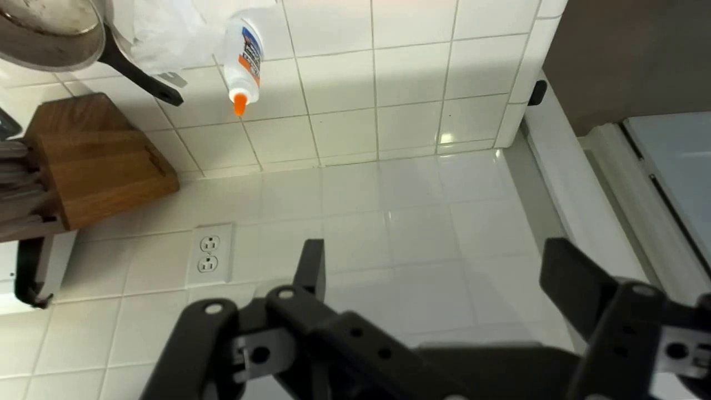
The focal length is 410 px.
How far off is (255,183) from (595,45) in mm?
1717

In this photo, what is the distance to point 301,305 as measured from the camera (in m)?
0.11

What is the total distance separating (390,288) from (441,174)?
0.24 metres

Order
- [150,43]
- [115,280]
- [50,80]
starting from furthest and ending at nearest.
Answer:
1. [115,280]
2. [50,80]
3. [150,43]

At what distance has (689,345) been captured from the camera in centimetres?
11.1

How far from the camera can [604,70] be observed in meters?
1.90

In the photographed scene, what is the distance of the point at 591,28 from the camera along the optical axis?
1.71 metres

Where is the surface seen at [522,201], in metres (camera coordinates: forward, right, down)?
(0.720, 0.289, -0.002)

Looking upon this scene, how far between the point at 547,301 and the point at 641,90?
1.93m

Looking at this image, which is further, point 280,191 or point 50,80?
point 280,191

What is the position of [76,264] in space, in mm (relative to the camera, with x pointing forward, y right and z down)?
(703, -487, 106)

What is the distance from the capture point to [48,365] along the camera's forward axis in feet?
2.02

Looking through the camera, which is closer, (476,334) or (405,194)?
(476,334)

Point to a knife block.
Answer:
(106,160)

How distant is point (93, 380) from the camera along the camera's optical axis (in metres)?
0.60

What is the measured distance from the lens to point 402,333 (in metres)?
0.60

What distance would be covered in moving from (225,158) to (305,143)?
15.4 centimetres

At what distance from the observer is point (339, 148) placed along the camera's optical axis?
756mm
